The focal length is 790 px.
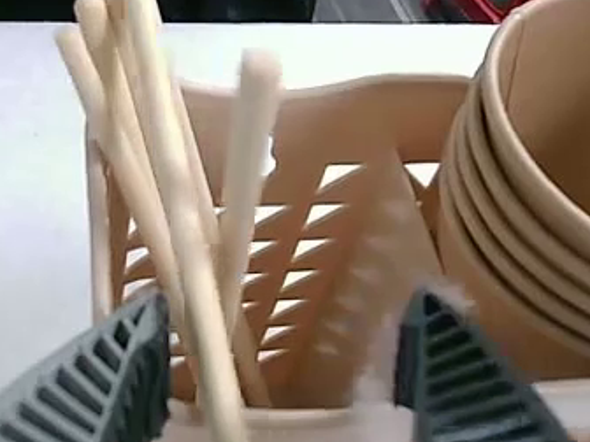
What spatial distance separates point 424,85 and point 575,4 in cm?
3.6

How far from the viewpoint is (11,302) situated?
0.30m

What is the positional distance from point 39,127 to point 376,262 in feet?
0.70

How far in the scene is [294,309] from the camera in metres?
0.25

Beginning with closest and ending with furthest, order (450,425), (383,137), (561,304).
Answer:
(450,425)
(561,304)
(383,137)

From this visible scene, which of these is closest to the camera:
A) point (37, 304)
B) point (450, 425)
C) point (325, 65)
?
point (450, 425)

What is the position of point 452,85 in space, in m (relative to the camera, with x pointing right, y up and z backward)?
(0.037, 0.033, -0.192)

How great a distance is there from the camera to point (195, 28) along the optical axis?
1.436 feet

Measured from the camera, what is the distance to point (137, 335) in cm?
11.7

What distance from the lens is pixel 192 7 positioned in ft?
2.71

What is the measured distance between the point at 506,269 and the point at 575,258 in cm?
1.4

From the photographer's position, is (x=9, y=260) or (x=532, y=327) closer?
(x=532, y=327)

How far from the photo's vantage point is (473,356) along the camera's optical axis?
11.4 cm

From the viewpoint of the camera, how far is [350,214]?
0.716 feet

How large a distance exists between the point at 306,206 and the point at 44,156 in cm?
18.5

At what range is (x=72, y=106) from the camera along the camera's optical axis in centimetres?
38.0

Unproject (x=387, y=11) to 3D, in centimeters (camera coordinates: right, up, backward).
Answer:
(22.2, 50.5, -190.7)

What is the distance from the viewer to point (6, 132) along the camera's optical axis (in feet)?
1.18

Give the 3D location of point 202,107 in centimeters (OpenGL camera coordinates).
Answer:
(-2.1, 2.6, -17.7)

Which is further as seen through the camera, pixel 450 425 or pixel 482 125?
pixel 482 125

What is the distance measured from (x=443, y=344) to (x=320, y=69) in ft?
1.10

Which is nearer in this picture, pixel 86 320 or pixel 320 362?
pixel 320 362

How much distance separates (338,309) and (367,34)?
10.43 inches
